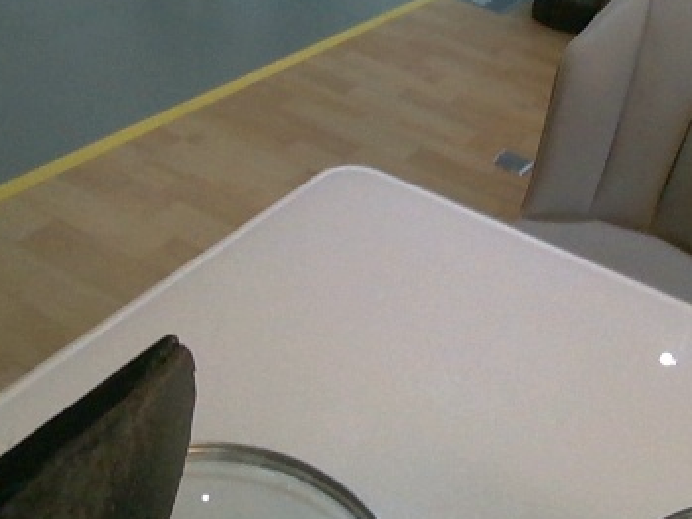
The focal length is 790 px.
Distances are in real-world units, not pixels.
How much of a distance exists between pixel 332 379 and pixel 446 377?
89 mm

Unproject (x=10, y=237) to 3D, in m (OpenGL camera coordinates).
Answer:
(-0.777, 0.055, -1.941)

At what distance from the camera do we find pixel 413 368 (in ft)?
2.04

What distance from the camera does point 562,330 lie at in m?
0.68

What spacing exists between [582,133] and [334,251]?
73.6 centimetres

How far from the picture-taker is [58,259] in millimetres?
1896

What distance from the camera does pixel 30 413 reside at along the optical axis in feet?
1.76

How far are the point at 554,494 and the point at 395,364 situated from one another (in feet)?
0.51

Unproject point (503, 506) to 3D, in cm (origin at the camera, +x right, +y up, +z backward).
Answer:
(10.5, -16.2, -52.2)

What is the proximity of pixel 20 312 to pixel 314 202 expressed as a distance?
1.17 m

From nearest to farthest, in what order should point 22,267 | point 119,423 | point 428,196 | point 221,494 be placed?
1. point 119,423
2. point 221,494
3. point 428,196
4. point 22,267

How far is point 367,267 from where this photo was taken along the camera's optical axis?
2.345ft

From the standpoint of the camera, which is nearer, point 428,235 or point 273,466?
point 273,466

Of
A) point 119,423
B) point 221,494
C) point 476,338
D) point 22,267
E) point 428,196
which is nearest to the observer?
point 119,423

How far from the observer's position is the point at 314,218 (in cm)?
76.2

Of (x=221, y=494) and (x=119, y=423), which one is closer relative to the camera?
(x=119, y=423)

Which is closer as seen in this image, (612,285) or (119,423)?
(119,423)

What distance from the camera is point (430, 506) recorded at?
1.694 feet

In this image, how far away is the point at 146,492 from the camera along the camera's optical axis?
9.2cm

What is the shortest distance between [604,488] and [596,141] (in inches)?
35.18

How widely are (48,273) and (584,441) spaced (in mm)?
1531

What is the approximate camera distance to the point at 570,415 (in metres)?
0.60

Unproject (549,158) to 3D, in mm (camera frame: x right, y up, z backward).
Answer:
(351, 173, -1324)
